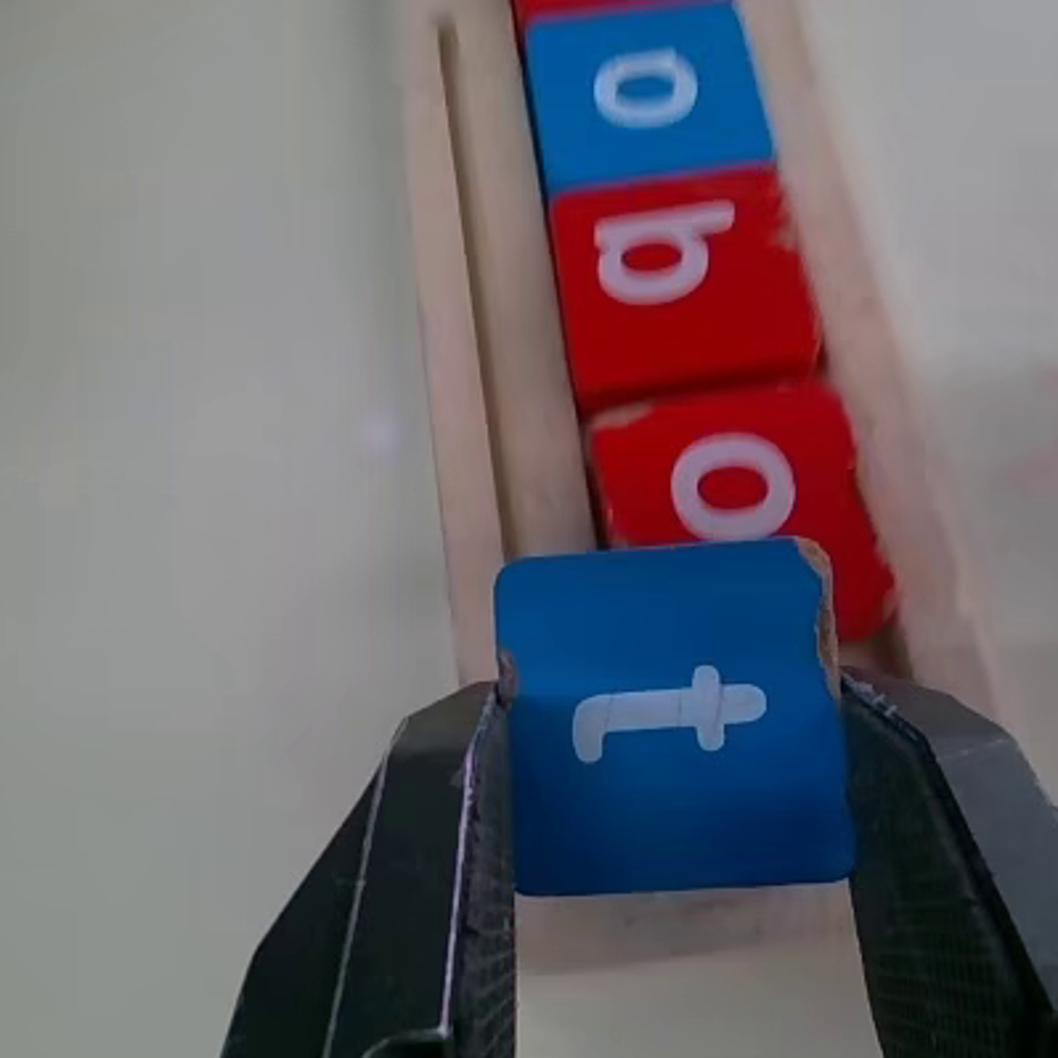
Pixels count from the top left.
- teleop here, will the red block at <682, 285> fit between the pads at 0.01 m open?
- No
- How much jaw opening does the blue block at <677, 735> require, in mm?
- 29 mm
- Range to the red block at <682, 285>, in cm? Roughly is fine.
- 13 cm
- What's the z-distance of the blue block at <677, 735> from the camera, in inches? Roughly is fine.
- 4 in
